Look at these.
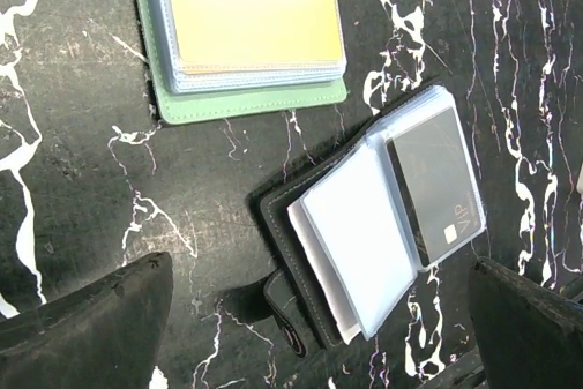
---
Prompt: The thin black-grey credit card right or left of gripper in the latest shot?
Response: right

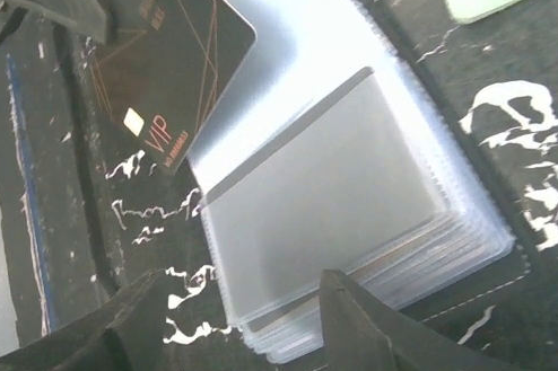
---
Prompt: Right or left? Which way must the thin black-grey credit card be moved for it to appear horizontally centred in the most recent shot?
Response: right

